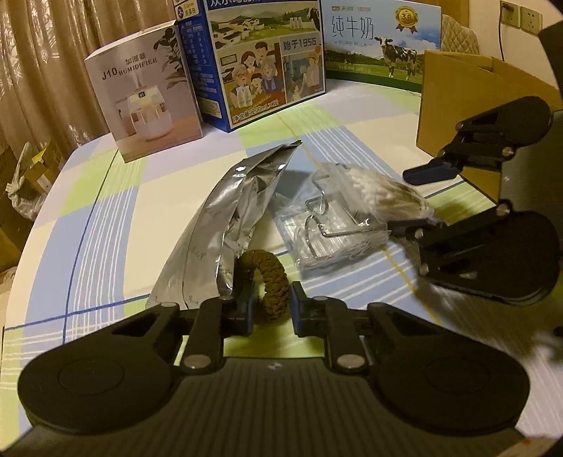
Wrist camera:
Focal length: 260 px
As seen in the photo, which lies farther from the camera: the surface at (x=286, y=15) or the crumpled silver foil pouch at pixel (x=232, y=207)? the surface at (x=286, y=15)
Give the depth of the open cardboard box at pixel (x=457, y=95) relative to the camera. roughly 20.1 centimeters
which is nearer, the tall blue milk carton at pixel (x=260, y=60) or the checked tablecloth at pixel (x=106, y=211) the checked tablecloth
